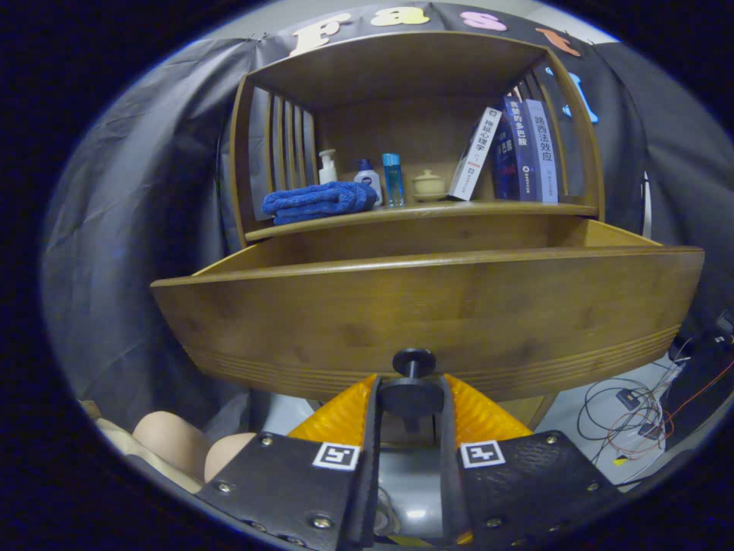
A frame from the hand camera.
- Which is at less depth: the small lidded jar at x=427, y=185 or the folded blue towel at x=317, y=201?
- The folded blue towel sits closer.
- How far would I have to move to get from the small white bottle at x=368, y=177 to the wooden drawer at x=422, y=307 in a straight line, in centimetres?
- Roughly 51.6 cm.
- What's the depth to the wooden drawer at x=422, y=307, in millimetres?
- Looks like 135 mm.
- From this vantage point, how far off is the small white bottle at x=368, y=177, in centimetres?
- I'd say 56.0 cm.
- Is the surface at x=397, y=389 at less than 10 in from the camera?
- yes
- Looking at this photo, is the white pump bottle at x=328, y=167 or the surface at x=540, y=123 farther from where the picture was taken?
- The white pump bottle at x=328, y=167, I'd say.
